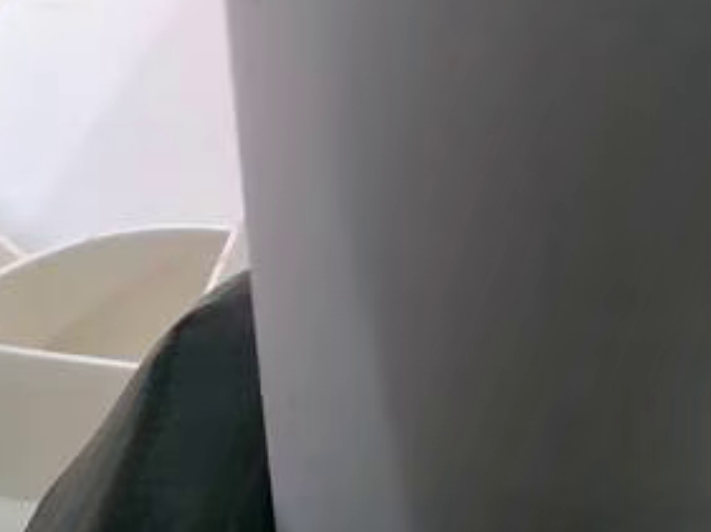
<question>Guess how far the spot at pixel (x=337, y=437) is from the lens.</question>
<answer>Close to 57 millimeters.</answer>
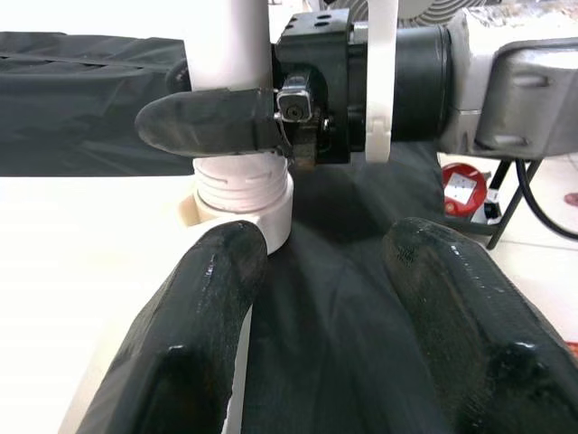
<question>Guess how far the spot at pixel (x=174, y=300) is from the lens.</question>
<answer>Close to 62 millimeters.</answer>
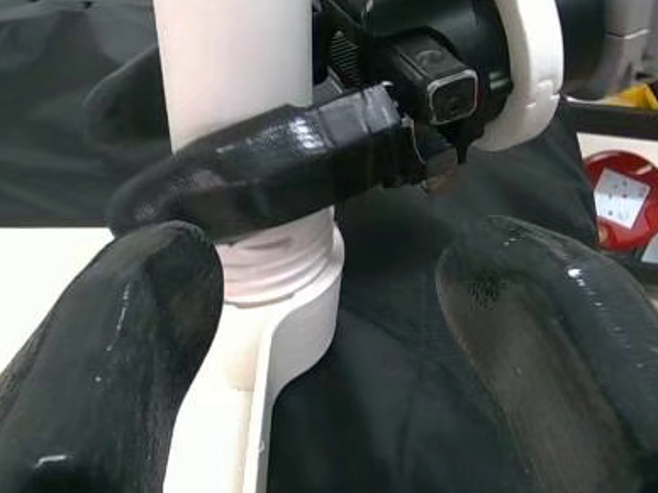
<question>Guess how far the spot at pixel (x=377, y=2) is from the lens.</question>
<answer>Close to 169 millimeters.</answer>
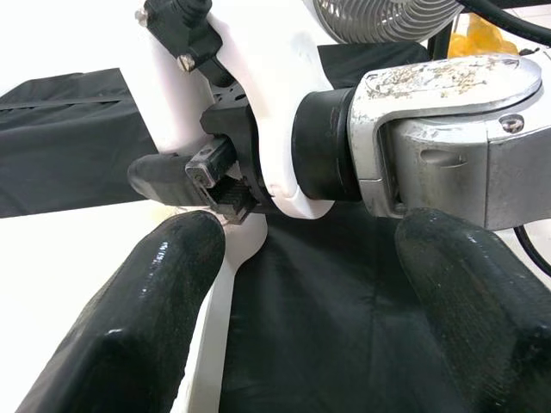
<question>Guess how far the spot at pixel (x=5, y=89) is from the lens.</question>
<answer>Close to 472 millimeters.</answer>
